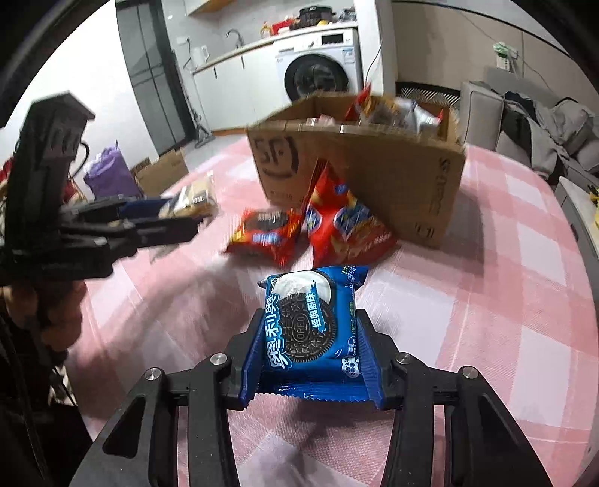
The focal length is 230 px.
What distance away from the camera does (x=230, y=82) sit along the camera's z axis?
1.931 meters

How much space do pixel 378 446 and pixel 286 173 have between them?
28.2cm

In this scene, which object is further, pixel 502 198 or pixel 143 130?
pixel 143 130

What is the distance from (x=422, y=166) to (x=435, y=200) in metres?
0.036

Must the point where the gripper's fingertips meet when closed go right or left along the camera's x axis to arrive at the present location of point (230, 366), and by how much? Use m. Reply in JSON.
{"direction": "left", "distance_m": 0.030}

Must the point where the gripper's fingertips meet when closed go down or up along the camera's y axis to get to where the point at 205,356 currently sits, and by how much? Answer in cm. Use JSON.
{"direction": "down", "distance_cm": 5.4}

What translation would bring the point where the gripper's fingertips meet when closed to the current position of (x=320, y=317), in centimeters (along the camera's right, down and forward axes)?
(0.4, -0.9, -2.4)

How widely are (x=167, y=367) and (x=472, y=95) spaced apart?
1483mm

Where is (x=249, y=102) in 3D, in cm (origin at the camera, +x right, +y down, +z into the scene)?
(-66.2, -173.0, 206.9)

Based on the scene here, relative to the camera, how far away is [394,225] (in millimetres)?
230

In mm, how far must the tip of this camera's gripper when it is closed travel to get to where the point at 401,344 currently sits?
90

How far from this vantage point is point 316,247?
206 millimetres

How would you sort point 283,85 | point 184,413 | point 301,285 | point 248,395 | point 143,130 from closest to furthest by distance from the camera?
point 248,395
point 301,285
point 184,413
point 143,130
point 283,85

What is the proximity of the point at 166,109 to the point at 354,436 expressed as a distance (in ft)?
10.840

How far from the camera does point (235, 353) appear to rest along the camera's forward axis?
0.082 metres

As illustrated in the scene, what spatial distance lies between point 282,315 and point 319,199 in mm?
125

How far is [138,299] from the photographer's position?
0.240 metres

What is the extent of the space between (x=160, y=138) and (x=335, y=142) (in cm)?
305.3

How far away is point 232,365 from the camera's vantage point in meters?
0.075

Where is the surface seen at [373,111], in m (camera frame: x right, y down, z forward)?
(0.059, -0.137, 0.177)

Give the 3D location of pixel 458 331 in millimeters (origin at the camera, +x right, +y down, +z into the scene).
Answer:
(131, 64, 164)

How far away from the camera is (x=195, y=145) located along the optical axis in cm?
249.2

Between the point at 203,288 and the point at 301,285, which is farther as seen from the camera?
the point at 203,288

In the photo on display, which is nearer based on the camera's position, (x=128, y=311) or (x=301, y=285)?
(x=301, y=285)

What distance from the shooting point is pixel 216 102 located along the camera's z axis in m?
2.245

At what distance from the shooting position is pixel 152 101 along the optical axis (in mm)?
1794

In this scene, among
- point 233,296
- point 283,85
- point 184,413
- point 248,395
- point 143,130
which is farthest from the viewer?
point 283,85
